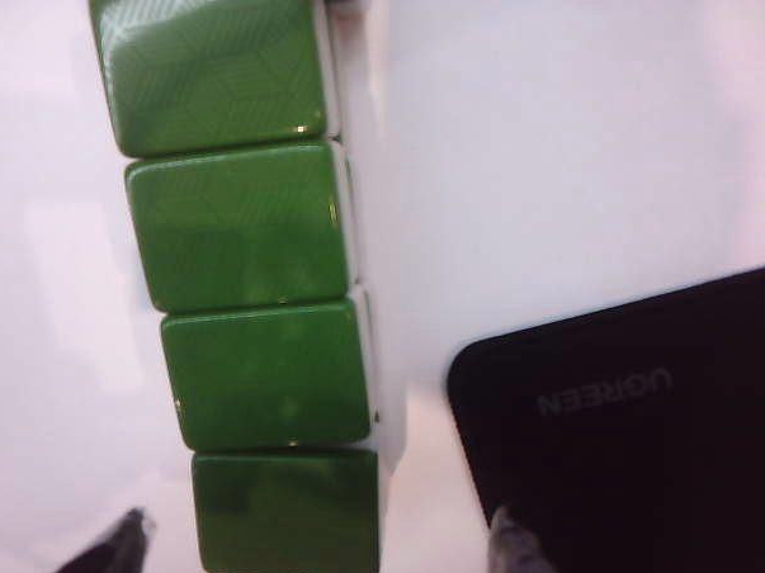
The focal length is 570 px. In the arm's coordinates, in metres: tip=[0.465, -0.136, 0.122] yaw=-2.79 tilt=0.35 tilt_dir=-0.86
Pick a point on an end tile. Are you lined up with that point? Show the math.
End tile: at (286, 514)
Where the gripper would land: (347, 450)
Gap right in the image: about -0.015 m
Gap up in the image: about -0.017 m
Image right, in the arm's axes = (cos(yaw), sin(yaw)) = (cos(-2.79), sin(-2.79)) = (-0.939, -0.344)
Image up, in the arm's axes = (-sin(yaw), cos(yaw)) = (0.344, -0.939)
Move = gap right * image right + gap up * image up = -0.015 * (-0.939, -0.344) + (-0.017) * (0.344, -0.939) = (0.008, 0.021) m
Goal = tip + move = (0.465, -0.136) + (0.008, 0.021) = (0.473, -0.115) m
Length of the move = sqrt(0.008^2 + 0.021^2) = 0.022 m
Lined up (within 0.02 m)? 0.022 >= 0.02, so no
